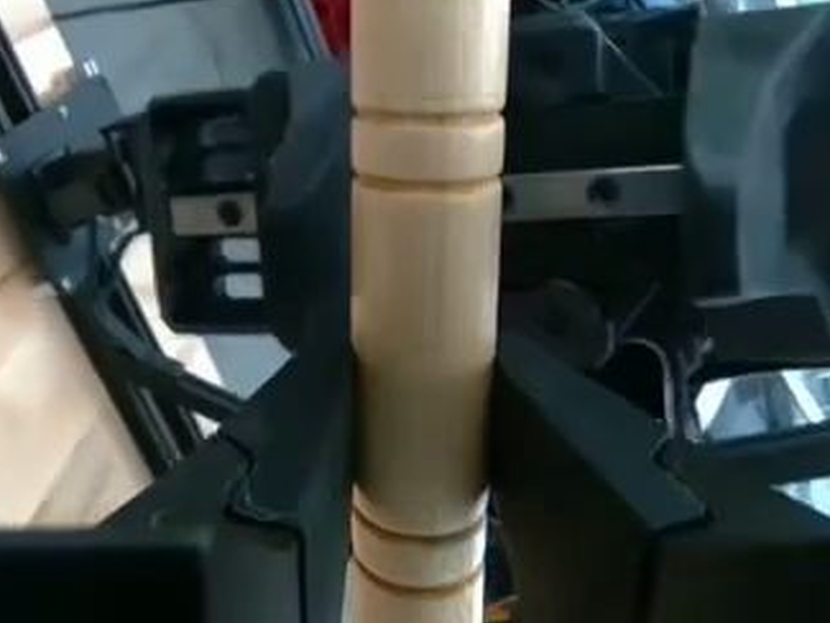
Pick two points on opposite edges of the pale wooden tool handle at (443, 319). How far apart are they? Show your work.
Real span ≈ 1.6 cm
Edge pixels: (353, 319), (494, 319)
Apparent span = 494 − 353 = 141 px
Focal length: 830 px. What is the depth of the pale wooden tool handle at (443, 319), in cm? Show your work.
Distance from the camera = focal length × real span / apparent span = 830 × 1.6 / 141 = 9.4 cm
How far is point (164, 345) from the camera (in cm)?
79.2
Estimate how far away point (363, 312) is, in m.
0.10
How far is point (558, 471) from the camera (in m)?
0.07
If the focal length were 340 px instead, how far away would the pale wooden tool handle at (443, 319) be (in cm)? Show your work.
Distance from the camera = focal length × real span / apparent span = 340 × 1.6 / 141 = 3.9 cm
